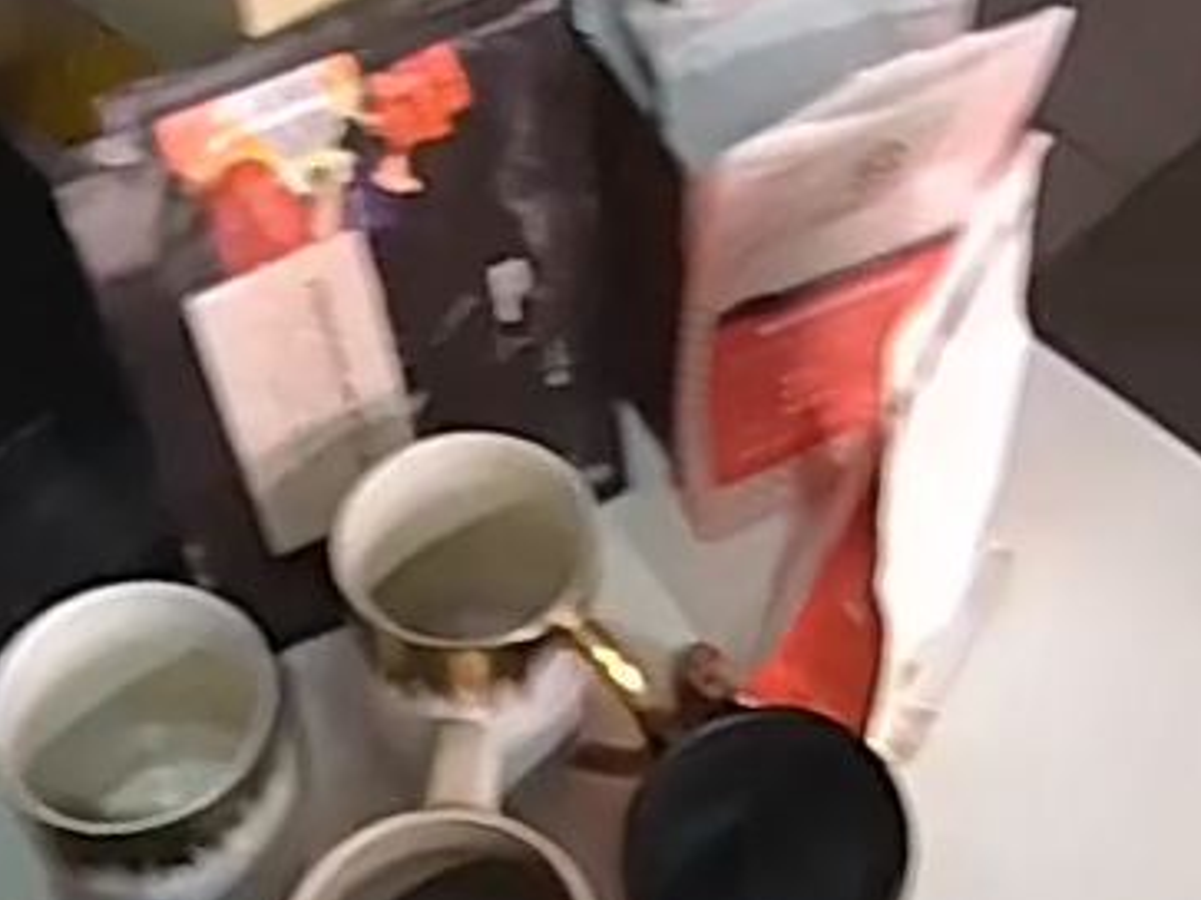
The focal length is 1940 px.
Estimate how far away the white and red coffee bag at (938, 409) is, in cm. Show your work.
Endpoints: (1044, 133), (795, 709)
True size: about 18.7 cm
Apparent size = sqrt((1044 - 795)^2 + (709 - 133)^2) = 628 px
Depth = focal length * true size / apparent size = 1940 * 18.7 / 628 = 57.8 cm
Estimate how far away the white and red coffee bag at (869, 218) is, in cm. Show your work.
Endpoints: (1055, 7), (699, 534)
True size: about 19.8 cm
Apparent size = sqrt((1055 - 699)^2 + (534 - 7)^2) = 636 px
Depth = focal length * true size / apparent size = 1940 * 19.8 / 636 = 60.4 cm
